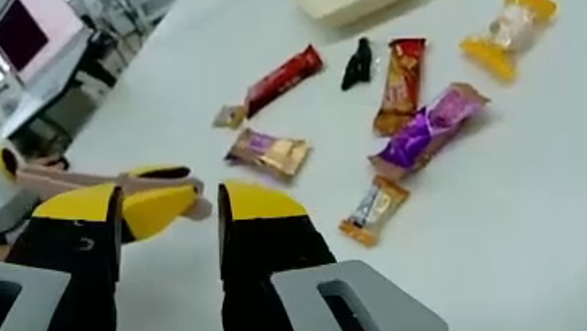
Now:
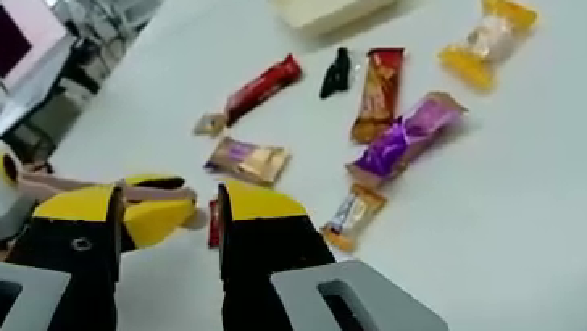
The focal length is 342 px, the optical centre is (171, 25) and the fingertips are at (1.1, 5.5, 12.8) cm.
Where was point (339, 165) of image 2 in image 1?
[362, 157]
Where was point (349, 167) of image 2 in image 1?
[371, 159]
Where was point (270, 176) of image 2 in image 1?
[291, 169]
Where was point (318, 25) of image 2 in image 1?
[338, 15]
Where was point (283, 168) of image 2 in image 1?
[303, 161]
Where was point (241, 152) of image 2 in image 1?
[261, 144]
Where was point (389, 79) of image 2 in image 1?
[411, 70]
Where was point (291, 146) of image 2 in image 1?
[312, 138]
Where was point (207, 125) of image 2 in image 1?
[226, 117]
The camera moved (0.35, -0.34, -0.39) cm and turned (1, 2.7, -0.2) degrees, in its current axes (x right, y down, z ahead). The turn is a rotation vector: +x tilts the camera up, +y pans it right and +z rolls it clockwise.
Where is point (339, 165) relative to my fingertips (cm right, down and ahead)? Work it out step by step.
Match in image 1: (362, 157)
Lens distortion: too large to triangulate
Depth ~ 20.7 cm
Right of the camera ~ 11.9 cm
Down from the camera ~ 9.9 cm
Offset = (right, down, depth) - fingertips = (11.9, 9.9, 20.7) - (1.1, 5.5, 12.8) = (10.8, 4.4, 7.9) cm
Between the fingers? no
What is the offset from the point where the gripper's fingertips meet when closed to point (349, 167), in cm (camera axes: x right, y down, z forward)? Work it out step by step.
Match in image 1: (371, 159)
Lens distortion: too large to triangulate
Depth ~ 19.0 cm
Right of the camera ~ 11.8 cm
Down from the camera ~ 9.3 cm
Offset = (right, down, depth) - fingertips = (11.8, 9.3, 19.0) - (1.1, 5.5, 12.8) = (10.7, 3.8, 6.2) cm
Between the fingers? no
